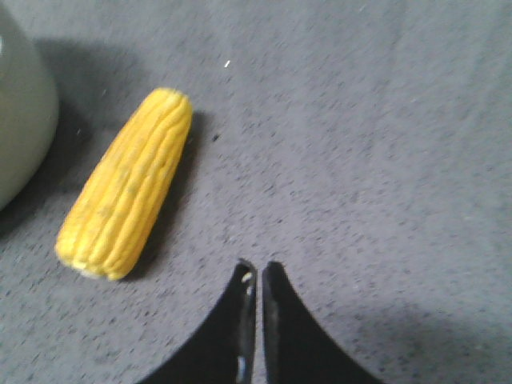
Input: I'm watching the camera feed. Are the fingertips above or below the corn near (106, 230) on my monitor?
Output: Below
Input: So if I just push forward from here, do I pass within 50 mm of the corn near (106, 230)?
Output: No
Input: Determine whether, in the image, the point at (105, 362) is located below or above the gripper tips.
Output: Below
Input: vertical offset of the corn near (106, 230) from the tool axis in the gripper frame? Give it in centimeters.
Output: Down by 3.9 cm
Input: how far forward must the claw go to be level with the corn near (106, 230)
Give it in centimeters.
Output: Roughly 11.6 cm
